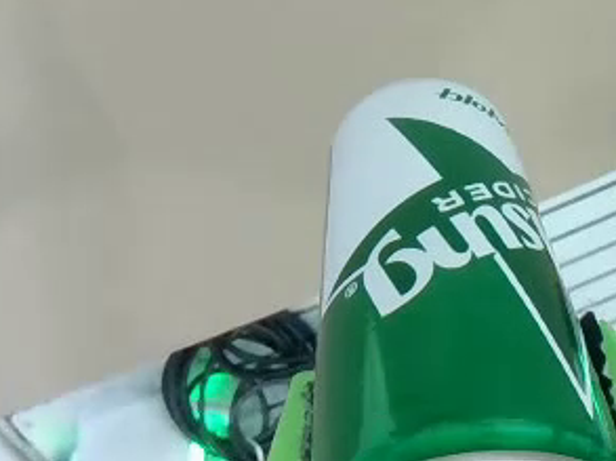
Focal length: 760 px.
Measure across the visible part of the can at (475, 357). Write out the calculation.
Actual size ≈ 4.6 cm
Opposite edges: (316, 357), (589, 357)
Size in pixels = 589 - 316 = 273 px
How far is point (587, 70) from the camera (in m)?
0.435
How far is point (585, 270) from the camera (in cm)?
68.4
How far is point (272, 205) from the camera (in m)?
0.445
